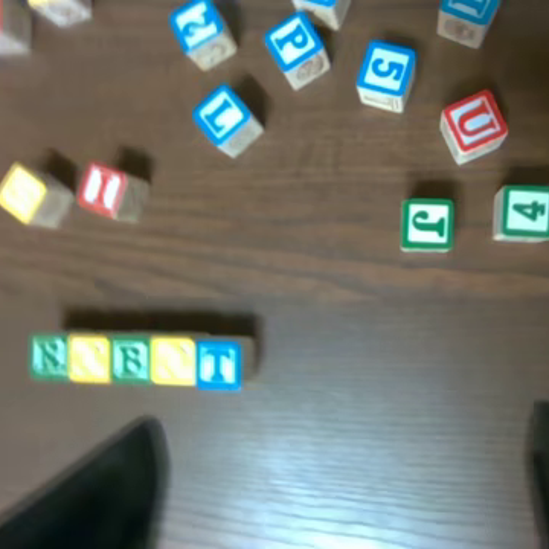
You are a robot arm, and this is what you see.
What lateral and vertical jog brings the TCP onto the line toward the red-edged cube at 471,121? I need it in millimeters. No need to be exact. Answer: right: 81; up: 31
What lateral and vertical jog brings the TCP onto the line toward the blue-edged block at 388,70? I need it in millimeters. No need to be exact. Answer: right: 32; up: 58
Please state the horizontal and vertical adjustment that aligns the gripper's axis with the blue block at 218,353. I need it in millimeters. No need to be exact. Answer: left: 75; down: 108
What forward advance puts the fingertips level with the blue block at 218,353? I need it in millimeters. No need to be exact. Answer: 194
